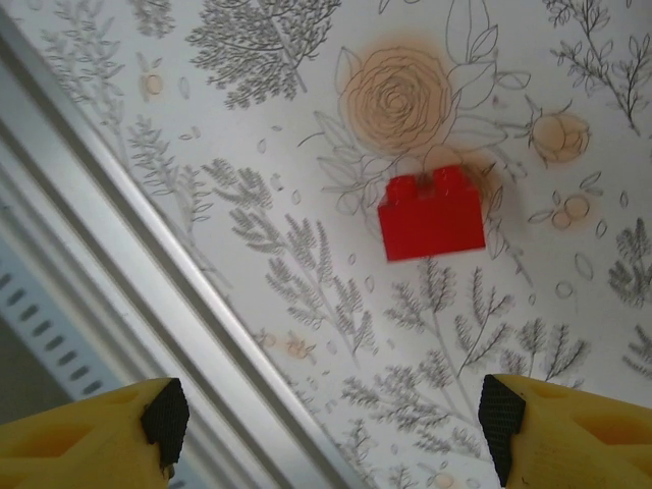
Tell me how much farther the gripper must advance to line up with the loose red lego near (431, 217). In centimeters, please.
Something like 4.6 cm.

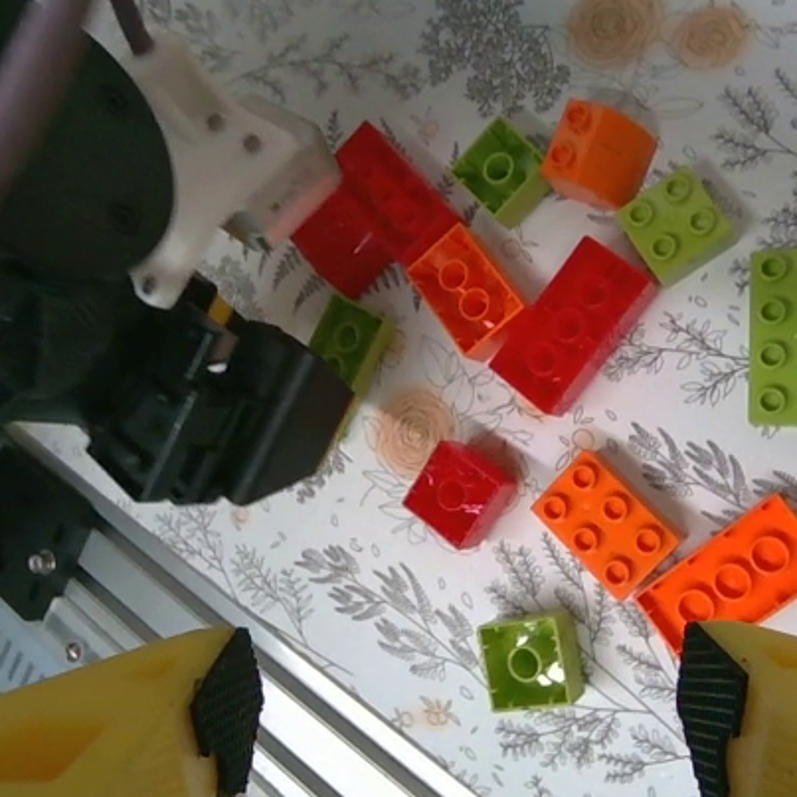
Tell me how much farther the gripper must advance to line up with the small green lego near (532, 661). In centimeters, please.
Something like 14.2 cm.

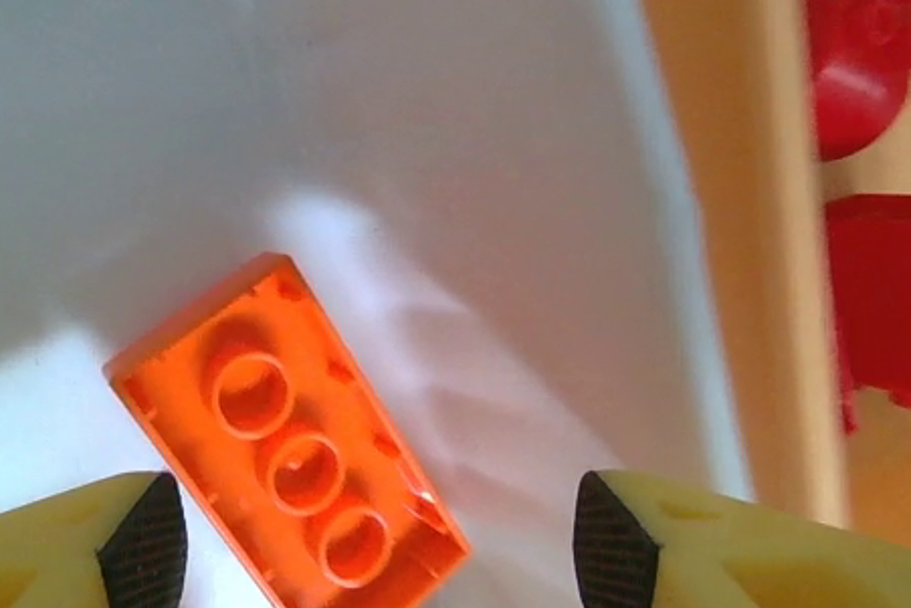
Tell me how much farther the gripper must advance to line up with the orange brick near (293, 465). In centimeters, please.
Something like 2.6 cm.

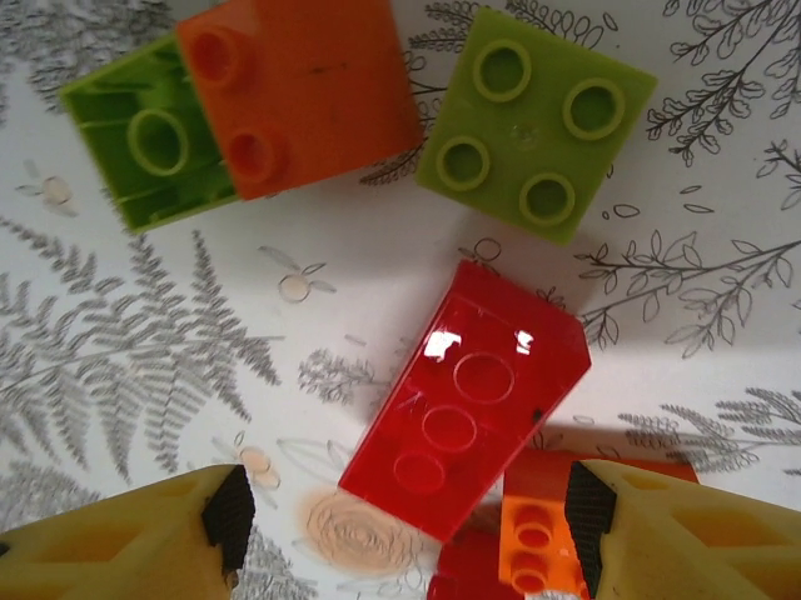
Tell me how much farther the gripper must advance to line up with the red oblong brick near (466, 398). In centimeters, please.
Something like 1.7 cm.

